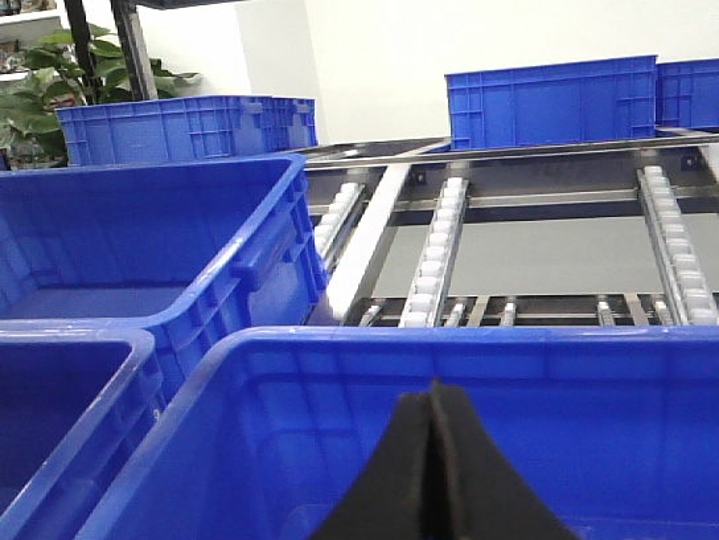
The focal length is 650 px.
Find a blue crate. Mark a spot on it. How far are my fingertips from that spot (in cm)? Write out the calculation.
Where the fingertips would meet: pixel (435, 440), depth ≈ 11.7 cm
Blue crate: pixel (600, 98), depth ≈ 138.7 cm
Ahead = object depth − fingertip depth = 138.7 − 11.7 = 127.0 cm
Right of the fingertips ≈ 38.3 cm
Down from the fingertips ≈ -37.7 cm
Total distance = √(ahead² + right² + down²) = √(127.0² + 38.3² + (-37.7)²) = 137.9 cm
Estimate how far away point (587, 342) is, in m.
0.388
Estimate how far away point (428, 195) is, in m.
1.104
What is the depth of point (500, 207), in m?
1.071
